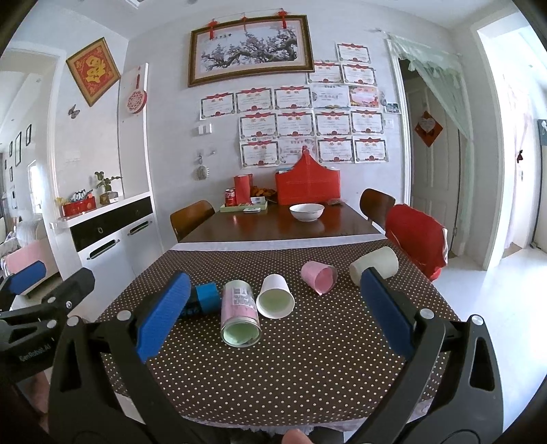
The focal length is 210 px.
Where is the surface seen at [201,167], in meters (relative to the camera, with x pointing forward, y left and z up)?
(1.543, 0.568, 0.332)

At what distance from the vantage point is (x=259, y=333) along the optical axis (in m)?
0.31

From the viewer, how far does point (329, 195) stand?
132.3 cm

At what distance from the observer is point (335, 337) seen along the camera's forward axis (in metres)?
0.32

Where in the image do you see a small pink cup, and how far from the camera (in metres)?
[319, 277], 0.454 metres

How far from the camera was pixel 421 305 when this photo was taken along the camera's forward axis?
0.34m

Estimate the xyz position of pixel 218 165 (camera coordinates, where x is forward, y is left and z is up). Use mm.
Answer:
(1532, 420, 342)

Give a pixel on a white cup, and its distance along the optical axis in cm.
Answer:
[275, 296], 38.8 cm

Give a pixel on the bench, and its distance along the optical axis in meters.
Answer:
(307,375), 0.244 meters

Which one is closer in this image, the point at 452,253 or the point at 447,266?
the point at 447,266

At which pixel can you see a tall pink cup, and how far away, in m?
[239, 314], 0.317 m

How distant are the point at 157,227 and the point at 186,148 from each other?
2.443 ft

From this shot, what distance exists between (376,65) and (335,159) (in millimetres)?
910

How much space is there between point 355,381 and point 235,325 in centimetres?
21.4

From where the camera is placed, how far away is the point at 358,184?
1.50 m

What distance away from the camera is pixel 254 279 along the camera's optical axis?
540mm

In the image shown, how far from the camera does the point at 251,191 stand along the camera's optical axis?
1467mm

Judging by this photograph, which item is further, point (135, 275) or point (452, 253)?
point (452, 253)

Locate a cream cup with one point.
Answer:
(374,265)

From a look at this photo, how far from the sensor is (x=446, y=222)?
1815 mm

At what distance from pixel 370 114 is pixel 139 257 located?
2095 millimetres
